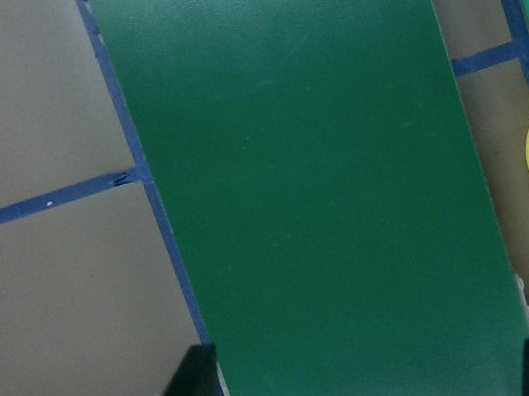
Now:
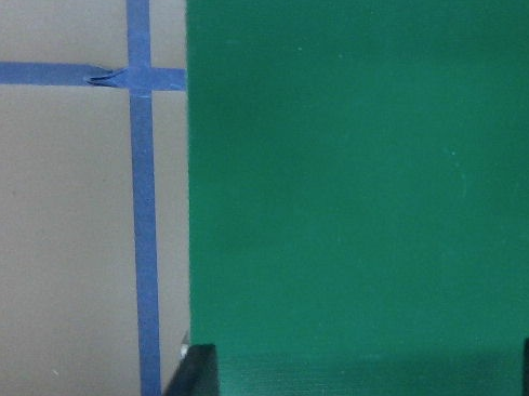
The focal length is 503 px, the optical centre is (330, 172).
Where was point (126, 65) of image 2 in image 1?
[133, 164]
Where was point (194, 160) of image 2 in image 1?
[174, 222]
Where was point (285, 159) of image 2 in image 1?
[232, 201]
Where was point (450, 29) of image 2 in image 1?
[311, 74]
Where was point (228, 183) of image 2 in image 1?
[201, 229]
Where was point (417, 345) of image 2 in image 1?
[373, 305]
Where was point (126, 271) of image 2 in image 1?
[181, 309]
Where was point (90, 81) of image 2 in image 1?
[114, 184]
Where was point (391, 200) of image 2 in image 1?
[315, 206]
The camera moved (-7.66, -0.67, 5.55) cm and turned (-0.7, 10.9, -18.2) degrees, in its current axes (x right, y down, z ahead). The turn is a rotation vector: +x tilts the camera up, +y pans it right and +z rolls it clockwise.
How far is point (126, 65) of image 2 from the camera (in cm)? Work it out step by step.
In image 1: (133, 164)
Lens distortion: small
With the camera's turn undone = (133, 164) rotated by (0.7, -10.9, 18.2) degrees = (29, 73)
Shift in x = 29 - 126 = -97 px
Pixels from centre = 29 - 330 = -301 px
Depth = (focal length × move right - pixels from centre × move ahead) / shift = (503 × (-7.66) - (-301) × 5.55) / (-97) = (-3852.98 - (-1670.55)) / (-97) = -2182.43 / (-97) = 22.5 cm
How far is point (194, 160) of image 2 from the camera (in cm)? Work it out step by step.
In image 1: (174, 222)
Lens distortion: small
With the camera's turn undone = (174, 222) rotated by (0.7, -10.9, 18.2) degrees = (55, 148)
Shift in x = 55 - 194 = -139 px
Pixels from centre = 55 - 330 = -275 px
Depth = (focal length × move right - pixels from centre × move ahead) / shift = (503 × (-7.66) - (-275) × 5.55) / (-139) = (-3852.98 - (-1526.25)) / (-139) = -2326.73 / (-139) = 16.7 cm
